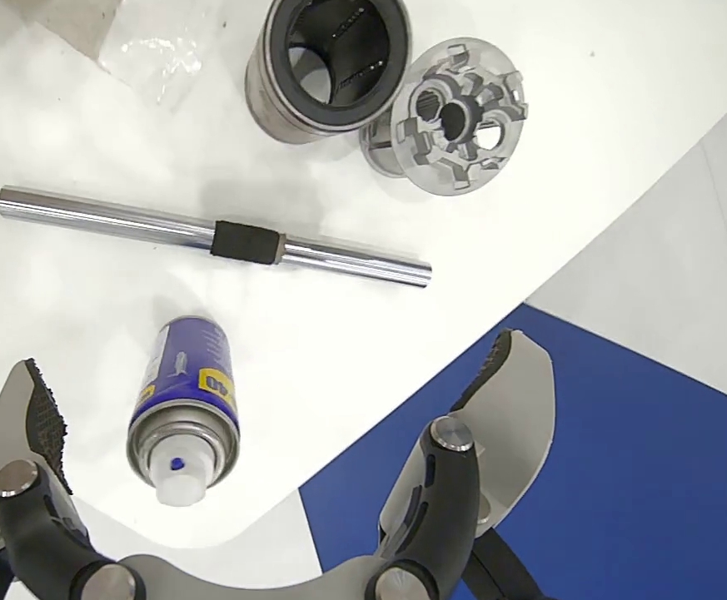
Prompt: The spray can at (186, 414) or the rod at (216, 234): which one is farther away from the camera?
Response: rod

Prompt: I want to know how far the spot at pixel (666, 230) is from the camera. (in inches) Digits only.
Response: 53.1

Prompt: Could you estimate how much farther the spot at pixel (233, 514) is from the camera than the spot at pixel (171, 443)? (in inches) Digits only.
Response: 5.6

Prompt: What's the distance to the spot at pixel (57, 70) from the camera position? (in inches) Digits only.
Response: 6.2

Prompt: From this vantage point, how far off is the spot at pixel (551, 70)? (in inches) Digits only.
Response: 9.6

